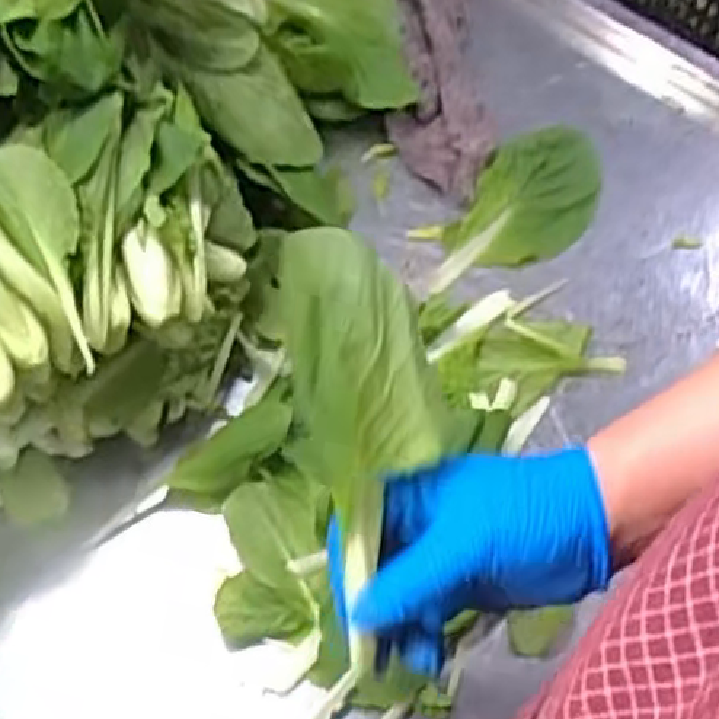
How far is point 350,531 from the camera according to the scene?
0.427m

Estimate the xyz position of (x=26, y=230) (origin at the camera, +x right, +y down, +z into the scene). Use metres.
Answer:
(-0.152, -0.059, 0.474)

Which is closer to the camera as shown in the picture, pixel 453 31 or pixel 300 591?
pixel 300 591

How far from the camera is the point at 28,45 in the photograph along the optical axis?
1.623 feet

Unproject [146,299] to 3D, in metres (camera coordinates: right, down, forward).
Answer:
(-0.107, -0.030, 0.522)

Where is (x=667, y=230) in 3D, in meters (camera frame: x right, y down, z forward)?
(0.204, -0.084, 0.724)

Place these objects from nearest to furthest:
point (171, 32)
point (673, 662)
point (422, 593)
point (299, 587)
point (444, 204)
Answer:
1. point (673, 662)
2. point (422, 593)
3. point (299, 587)
4. point (171, 32)
5. point (444, 204)

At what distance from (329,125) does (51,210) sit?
0.967 ft

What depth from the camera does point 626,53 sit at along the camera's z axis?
0.781 m

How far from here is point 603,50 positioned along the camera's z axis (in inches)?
31.01

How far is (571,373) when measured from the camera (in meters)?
0.654

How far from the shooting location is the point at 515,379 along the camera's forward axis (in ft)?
2.124

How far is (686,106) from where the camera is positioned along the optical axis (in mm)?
776

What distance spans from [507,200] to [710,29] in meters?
0.753

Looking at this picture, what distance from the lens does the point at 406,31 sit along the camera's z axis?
0.739 metres

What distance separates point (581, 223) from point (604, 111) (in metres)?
0.097

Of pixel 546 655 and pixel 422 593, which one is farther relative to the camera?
pixel 546 655

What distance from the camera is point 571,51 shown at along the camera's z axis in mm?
791

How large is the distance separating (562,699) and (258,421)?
1.069 feet

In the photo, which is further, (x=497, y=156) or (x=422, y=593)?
(x=497, y=156)

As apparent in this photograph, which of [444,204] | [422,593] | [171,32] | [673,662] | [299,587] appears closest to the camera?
[673,662]

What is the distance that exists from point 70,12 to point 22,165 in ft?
0.257

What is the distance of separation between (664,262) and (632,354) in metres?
0.077
